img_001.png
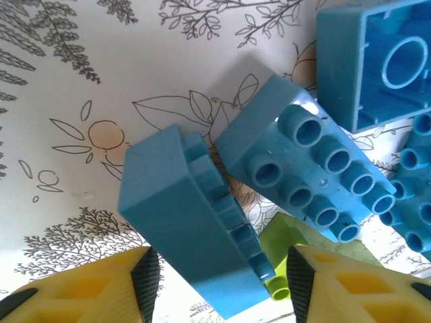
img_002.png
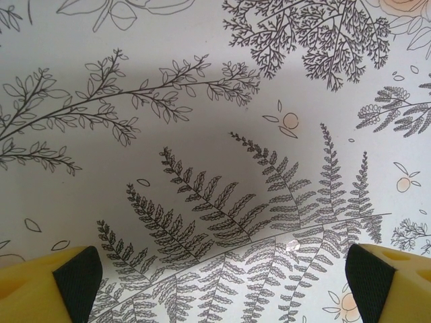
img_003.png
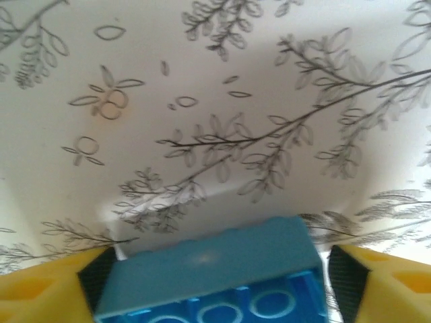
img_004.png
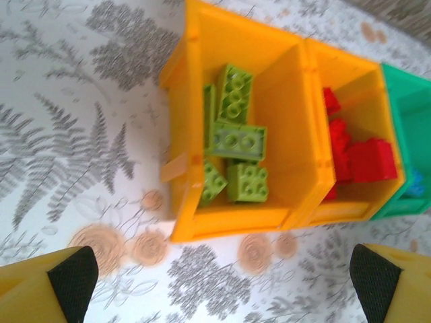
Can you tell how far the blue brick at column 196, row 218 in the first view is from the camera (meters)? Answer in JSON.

{"result_m": 0.07}

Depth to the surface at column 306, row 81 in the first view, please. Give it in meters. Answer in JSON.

{"result_m": 0.09}

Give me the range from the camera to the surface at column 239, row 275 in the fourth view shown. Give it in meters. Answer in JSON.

{"result_m": 0.25}

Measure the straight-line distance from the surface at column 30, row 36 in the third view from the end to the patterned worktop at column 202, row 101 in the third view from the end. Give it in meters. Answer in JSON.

{"result_m": 0.06}

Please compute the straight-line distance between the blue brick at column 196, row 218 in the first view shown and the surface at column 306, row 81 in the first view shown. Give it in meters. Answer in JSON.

{"result_m": 0.06}

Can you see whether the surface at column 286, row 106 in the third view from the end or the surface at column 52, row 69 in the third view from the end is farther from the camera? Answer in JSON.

{"result": "surface at column 286, row 106 in the third view from the end"}

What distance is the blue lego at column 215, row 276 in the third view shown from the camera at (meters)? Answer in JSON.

{"result_m": 0.07}

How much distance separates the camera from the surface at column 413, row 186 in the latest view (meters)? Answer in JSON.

{"result_m": 0.34}

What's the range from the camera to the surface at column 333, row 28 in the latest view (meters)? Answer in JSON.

{"result_m": 0.41}

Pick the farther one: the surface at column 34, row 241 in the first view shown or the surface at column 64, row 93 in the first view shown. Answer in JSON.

{"result": "surface at column 34, row 241 in the first view shown"}

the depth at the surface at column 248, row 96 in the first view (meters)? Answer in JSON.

{"result_m": 0.09}

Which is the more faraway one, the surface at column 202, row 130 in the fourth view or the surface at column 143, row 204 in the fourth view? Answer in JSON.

{"result": "surface at column 143, row 204 in the fourth view"}

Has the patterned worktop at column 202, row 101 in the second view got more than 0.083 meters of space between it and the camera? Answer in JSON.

{"result": true}

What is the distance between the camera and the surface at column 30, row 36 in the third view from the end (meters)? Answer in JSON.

{"result_m": 0.09}

